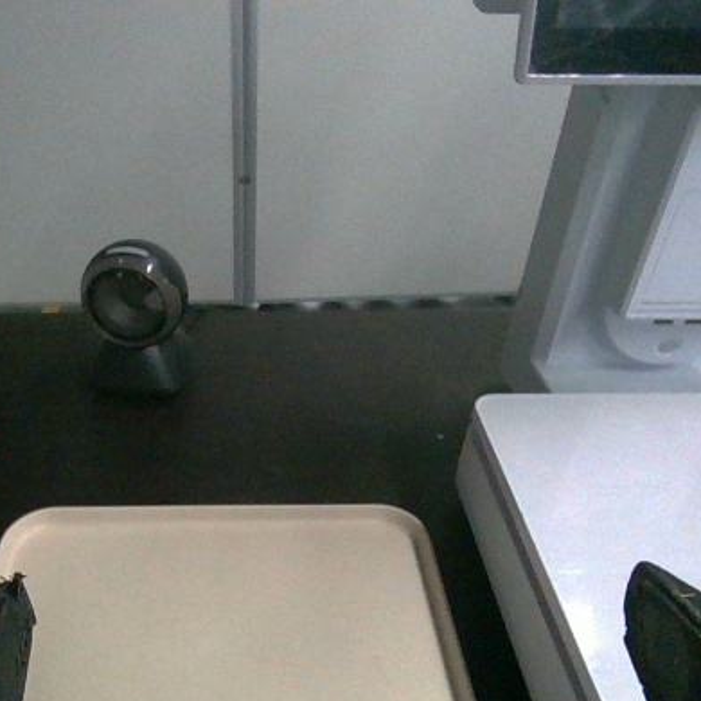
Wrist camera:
**Question:** What's the approach-axis offset to the tray seen at <236, 656> from the fingertips in centimeters? Answer in JSON.
**Answer:** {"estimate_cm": 24.4}

**Question:** For the tray seen at <236, 656>, what's the left/right correction for the gripper in centimeters? Answer in JSON. Positive means right.
**Answer:** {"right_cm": -2.3}

**Question:** Would the jaws have to travel up or down in the wrist-cam image to be aimed directly at the tray seen at <236, 656>? Answer in JSON.
**Answer:** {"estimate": "down"}

